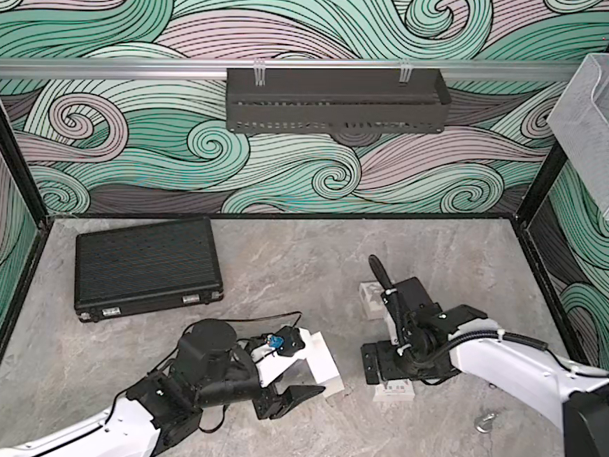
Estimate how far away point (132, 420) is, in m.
0.57
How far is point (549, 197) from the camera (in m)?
1.18
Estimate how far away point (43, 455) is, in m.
0.48
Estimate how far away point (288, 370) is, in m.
0.67
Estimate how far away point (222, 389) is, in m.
0.67
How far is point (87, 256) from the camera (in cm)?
108.1
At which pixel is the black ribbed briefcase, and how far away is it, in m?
(133, 269), 1.048 m
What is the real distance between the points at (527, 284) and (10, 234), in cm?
115.3
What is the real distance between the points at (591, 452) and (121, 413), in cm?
46.6
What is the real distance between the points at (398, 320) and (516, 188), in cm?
69.8
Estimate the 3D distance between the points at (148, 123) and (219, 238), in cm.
30.1
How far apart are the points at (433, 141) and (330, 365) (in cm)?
64.4
